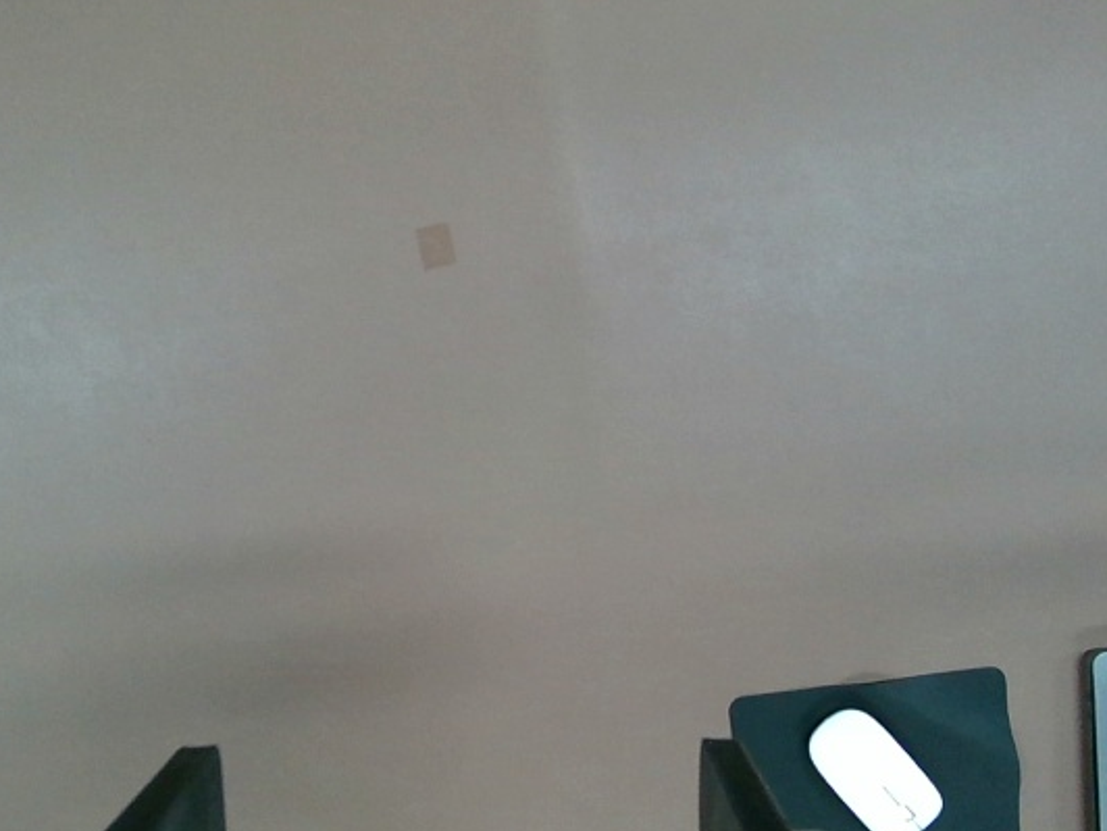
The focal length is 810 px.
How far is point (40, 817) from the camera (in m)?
0.616
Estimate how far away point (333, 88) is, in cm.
56.0
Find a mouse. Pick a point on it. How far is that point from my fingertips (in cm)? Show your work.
Where the fingertips would meet: at (465, 758), depth ≈ 16.4 cm
Mouse: at (858, 757), depth ≈ 58.5 cm
Ahead = object depth − fingertip depth = 58.5 − 16.4 = 42.1 cm
Right of the fingertips ≈ 26.0 cm
Down from the fingertips ≈ 16.0 cm
Distance = √(ahead² + right² + down²) = √(42.1² + 26.0² + 16.0²) = 52.0 cm
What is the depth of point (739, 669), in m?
0.595
